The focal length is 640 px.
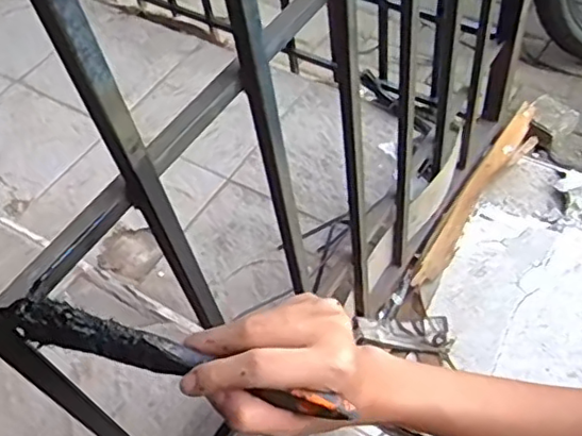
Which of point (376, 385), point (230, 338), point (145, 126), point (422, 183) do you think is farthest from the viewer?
point (145, 126)

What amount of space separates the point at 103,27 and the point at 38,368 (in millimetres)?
1239

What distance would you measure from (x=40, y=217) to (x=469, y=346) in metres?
0.78

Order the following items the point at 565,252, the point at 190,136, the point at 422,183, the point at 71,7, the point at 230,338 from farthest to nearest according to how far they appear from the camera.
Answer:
the point at 422,183 → the point at 565,252 → the point at 190,136 → the point at 230,338 → the point at 71,7

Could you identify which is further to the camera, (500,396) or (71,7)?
(500,396)

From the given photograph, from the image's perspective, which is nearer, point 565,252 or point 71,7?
point 71,7

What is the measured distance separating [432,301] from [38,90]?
0.94 metres

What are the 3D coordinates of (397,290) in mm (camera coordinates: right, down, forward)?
(167, 114, 989)

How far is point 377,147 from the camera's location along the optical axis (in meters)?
1.17

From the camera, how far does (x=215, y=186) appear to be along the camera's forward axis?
1169 mm

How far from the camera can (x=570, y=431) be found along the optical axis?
0.39 metres

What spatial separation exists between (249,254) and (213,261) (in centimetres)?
6.2

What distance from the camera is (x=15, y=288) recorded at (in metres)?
0.36

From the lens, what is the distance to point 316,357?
0.32 m

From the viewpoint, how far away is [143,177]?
371 millimetres

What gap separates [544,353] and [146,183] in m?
0.69

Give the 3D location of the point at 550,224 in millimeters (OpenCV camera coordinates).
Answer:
(418, 11, 1006)

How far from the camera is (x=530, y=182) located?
1.08 metres

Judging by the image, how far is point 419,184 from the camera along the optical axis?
1098 millimetres

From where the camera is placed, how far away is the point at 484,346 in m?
0.89

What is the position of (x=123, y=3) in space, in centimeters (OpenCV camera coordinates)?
(-39.3, -50.6, 151.9)

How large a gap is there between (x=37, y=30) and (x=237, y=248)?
76.5cm

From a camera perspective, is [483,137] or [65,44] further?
[483,137]
